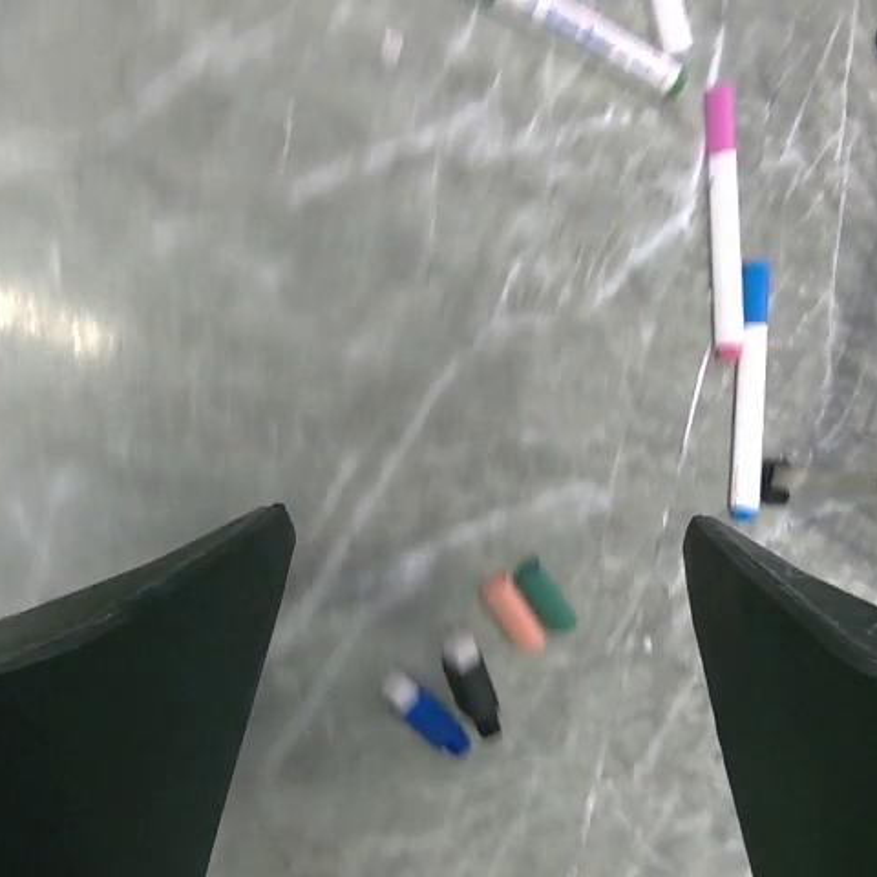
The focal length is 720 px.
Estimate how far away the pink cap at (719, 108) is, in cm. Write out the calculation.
Actual span ≈ 2.9 cm
Edges: (718, 86), (721, 150)
Span in the image = √((721 − 718)² + (150 − 86)²) = 64 px
Depth = focal length × actual span / span in the image = 720 × 2.9 / 64 = 32.6 cm
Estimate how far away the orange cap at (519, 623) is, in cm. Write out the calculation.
Actual span ≈ 3.2 cm
Edges: (490, 577), (535, 649)
Span in the image = √((535 − 490)² + (649 − 577)²) = 85 px
Depth = focal length × actual span / span in the image = 720 × 3.2 / 85 = 27.1 cm
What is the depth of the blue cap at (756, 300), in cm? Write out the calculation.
Actual span ≈ 2.8 cm
Edges: (756, 262), (756, 322)
Span in the image = 322 − 262 = 60 px
Depth = focal length × actual span / span in the image = 720 × 2.8 / 60 = 33.6 cm
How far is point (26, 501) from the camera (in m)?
0.19
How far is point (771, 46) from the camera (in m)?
0.35
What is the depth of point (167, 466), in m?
0.21
